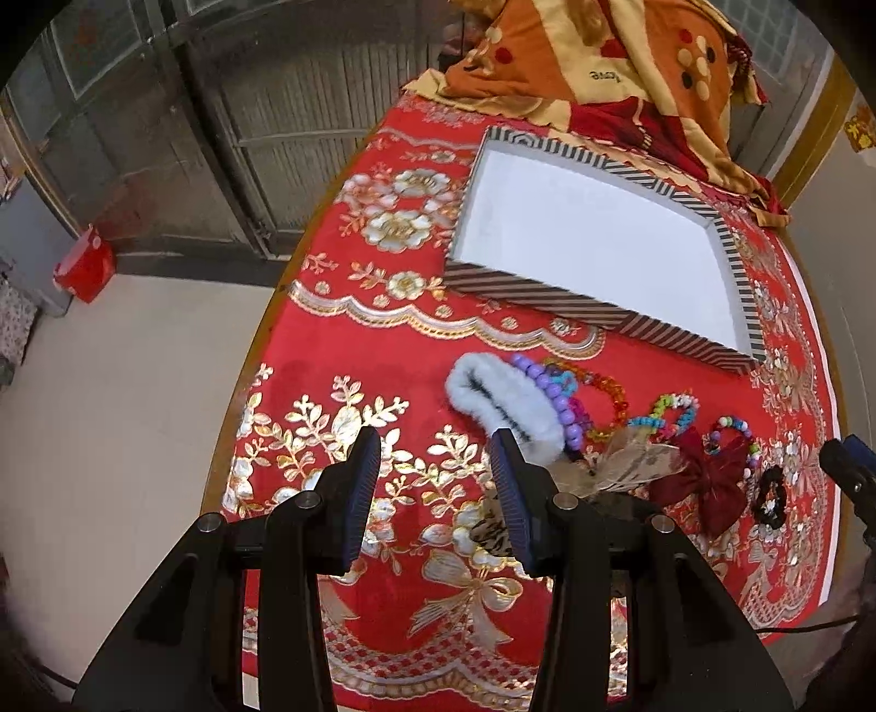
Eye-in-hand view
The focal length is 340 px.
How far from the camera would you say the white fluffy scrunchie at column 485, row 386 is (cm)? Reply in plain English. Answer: The camera is separated from the white fluffy scrunchie at column 485, row 386 by 18.9 cm.
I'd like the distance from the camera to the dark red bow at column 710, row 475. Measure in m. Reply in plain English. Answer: The camera is separated from the dark red bow at column 710, row 475 by 0.187 m.
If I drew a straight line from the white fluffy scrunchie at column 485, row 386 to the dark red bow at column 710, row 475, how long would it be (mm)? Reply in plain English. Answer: Between the white fluffy scrunchie at column 485, row 386 and the dark red bow at column 710, row 475, the distance is 204 mm.
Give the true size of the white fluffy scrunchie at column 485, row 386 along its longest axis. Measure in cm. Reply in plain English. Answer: The longest measurement of the white fluffy scrunchie at column 485, row 386 is around 8.0 cm.
